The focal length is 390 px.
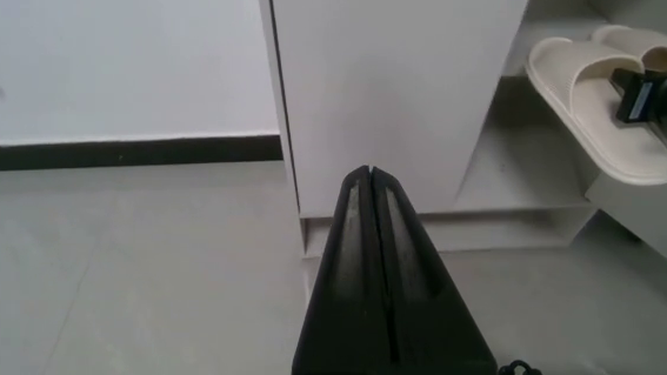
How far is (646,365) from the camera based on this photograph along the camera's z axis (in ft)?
1.81

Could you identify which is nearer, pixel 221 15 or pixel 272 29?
pixel 272 29

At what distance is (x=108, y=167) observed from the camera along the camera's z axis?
0.75 metres

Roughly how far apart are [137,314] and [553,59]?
25.77 inches

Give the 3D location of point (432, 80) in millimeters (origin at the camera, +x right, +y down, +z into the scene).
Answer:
(99, -107, 385)

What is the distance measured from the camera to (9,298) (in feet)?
2.00

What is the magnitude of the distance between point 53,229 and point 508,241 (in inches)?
31.72

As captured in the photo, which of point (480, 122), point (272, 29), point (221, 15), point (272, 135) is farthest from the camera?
point (272, 135)

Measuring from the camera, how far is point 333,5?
1.060ft

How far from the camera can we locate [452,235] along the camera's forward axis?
659mm

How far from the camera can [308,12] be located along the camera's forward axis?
1.068 feet

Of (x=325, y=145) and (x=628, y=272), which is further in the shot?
(x=628, y=272)

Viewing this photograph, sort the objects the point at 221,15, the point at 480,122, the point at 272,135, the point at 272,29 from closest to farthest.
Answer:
the point at 272,29, the point at 480,122, the point at 221,15, the point at 272,135

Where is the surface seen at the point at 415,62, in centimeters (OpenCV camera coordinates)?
(7.9, -12.0, 36.9)

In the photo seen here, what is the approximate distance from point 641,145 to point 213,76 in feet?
1.90

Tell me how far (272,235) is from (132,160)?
317mm

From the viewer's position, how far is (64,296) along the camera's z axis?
0.61m

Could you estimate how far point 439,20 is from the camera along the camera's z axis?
339 millimetres

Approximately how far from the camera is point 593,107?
35.0 centimetres

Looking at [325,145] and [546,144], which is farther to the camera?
[546,144]

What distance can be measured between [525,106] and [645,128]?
13.93 inches

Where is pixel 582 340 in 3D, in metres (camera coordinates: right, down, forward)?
(0.385, 0.236, 0.574)

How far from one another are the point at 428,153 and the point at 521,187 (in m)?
0.21
